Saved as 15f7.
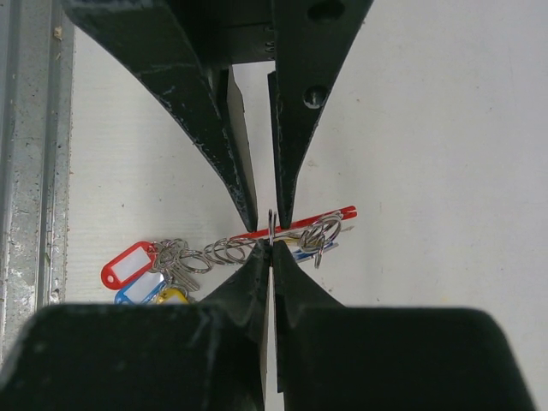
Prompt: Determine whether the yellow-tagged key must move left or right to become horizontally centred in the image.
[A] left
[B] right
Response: B

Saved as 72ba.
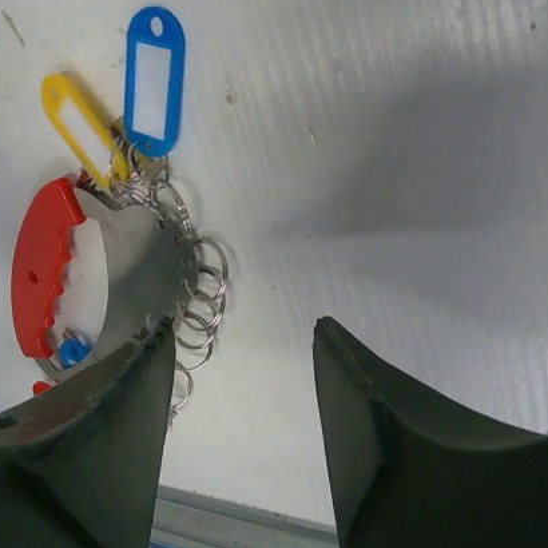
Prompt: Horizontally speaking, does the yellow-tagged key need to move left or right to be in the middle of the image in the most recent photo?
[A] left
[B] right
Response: B

